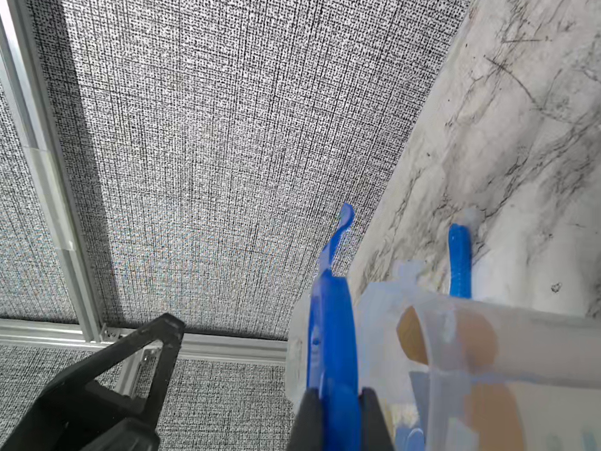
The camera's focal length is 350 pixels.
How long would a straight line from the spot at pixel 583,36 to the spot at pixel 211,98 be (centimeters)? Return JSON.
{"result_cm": 39.8}
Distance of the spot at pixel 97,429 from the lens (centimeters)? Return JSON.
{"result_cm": 21.3}
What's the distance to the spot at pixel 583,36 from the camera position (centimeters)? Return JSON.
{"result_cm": 21.4}
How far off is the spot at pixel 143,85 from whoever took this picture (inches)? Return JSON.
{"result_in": 18.1}
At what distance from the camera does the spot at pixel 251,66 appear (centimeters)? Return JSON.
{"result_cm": 43.6}
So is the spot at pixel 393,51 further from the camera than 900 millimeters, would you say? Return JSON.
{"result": false}
